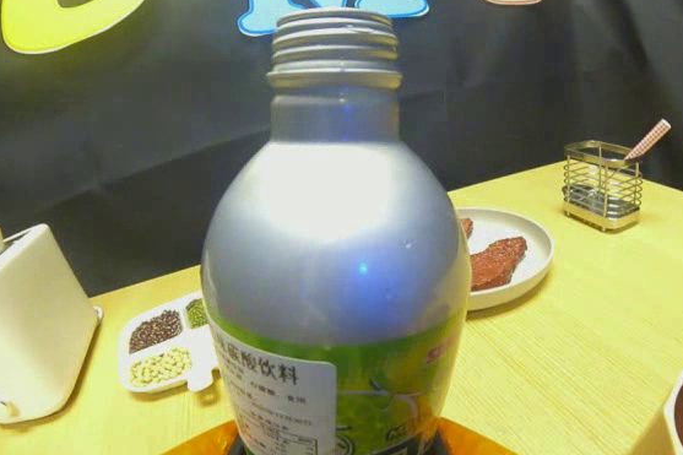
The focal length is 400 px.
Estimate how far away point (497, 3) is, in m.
0.578
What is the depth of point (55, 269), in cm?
30.8
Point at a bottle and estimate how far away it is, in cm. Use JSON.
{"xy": [334, 299], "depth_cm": 6.9}
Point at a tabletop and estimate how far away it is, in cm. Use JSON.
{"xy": [624, 321], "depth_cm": 22.7}
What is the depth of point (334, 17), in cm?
6.6
